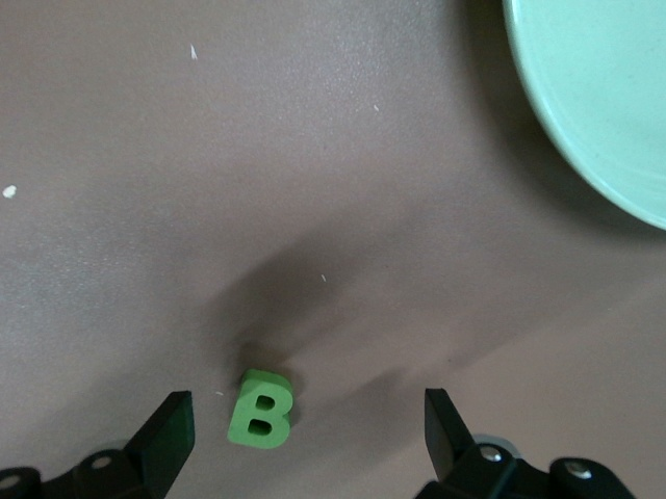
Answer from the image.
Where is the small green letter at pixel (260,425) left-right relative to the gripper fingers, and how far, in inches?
Left 0.8 in
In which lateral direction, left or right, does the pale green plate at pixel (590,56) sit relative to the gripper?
Right
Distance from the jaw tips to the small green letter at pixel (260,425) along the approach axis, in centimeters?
0.5 cm
